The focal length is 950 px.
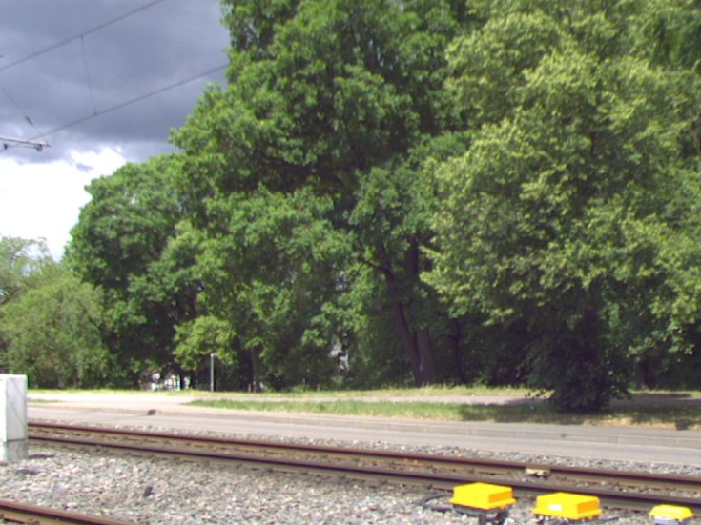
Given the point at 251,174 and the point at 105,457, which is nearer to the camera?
the point at 105,457

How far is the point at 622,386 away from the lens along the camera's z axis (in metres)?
18.9

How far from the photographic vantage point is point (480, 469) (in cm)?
1115

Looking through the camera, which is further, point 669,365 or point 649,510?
point 669,365

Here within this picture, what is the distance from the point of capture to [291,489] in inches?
393

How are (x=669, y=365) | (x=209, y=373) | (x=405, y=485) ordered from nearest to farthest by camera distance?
(x=405, y=485) → (x=669, y=365) → (x=209, y=373)

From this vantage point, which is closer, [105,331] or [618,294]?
[618,294]

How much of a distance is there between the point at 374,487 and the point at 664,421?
8.80 meters

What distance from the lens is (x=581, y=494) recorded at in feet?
27.6

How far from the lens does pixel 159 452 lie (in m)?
13.2

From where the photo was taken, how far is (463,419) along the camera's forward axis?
64.1ft

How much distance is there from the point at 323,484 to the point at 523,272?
766 cm

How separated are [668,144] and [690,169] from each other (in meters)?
2.83

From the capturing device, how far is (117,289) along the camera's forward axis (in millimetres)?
65492

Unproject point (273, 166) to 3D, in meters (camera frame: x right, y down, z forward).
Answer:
(-2.76, -3.30, 34.58)

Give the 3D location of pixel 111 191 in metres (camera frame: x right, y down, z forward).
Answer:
(-16.13, -4.53, 65.25)

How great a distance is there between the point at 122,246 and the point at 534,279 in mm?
48561

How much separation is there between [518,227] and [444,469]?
6.63 meters

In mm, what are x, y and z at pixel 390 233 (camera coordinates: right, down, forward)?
(1229, -826, 29207)

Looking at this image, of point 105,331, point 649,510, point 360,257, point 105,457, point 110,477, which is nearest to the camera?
point 649,510

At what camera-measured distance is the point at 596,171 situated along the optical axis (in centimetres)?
1802

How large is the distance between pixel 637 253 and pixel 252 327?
47.0 metres

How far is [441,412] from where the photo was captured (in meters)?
21.5
